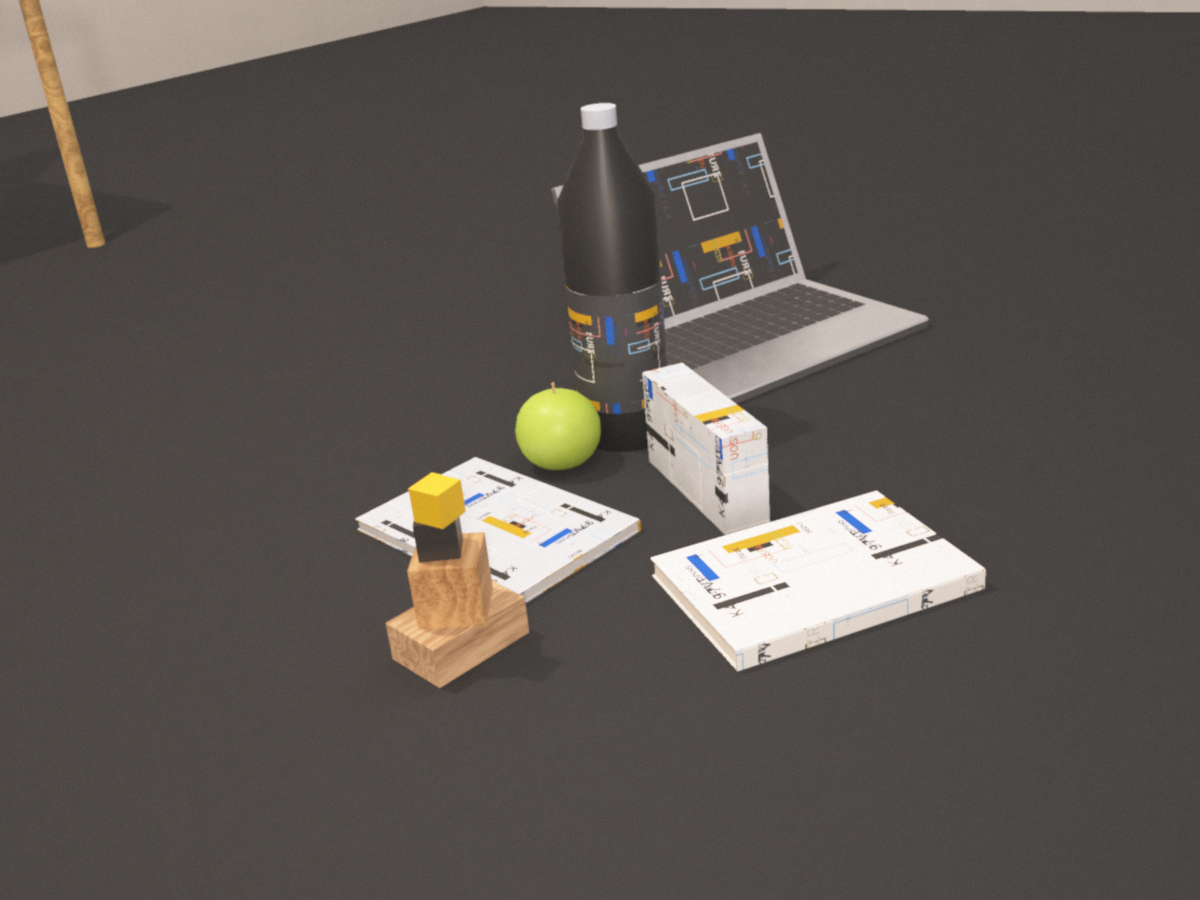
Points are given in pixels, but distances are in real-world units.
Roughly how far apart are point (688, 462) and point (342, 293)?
778mm

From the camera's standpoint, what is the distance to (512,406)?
1295 millimetres

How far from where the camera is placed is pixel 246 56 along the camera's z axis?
3747 millimetres

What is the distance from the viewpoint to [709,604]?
2.974 ft

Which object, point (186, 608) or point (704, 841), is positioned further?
point (186, 608)

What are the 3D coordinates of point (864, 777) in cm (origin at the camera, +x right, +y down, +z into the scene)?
(16.0, 19.8, 75.5)

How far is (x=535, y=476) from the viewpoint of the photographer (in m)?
1.15

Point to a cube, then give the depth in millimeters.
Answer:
[453, 587], 865 millimeters

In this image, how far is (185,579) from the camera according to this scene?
3.405 ft

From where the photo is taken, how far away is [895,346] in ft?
4.42

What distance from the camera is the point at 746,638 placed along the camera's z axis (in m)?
0.86

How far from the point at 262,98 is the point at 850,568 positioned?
2.61 meters

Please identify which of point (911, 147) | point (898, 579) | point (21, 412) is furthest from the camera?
point (911, 147)

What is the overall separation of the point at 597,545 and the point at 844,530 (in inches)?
7.71

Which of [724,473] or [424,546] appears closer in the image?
[424,546]

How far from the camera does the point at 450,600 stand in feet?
2.85

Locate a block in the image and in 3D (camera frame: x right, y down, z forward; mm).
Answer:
(437, 500), at (-109, 34, 840)

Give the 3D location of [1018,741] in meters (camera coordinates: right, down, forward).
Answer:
(0.258, 0.180, 0.772)

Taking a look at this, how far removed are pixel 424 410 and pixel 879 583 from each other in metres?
0.57
